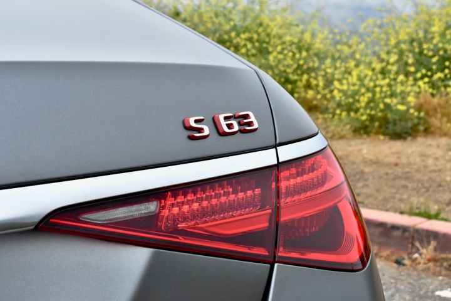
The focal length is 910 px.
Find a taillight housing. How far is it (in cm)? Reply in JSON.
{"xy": [238, 217], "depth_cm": 138.2}
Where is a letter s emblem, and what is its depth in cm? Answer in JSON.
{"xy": [196, 127], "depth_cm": 136.1}
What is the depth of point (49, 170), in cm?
125.2
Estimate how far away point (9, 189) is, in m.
1.226
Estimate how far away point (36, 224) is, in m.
1.231
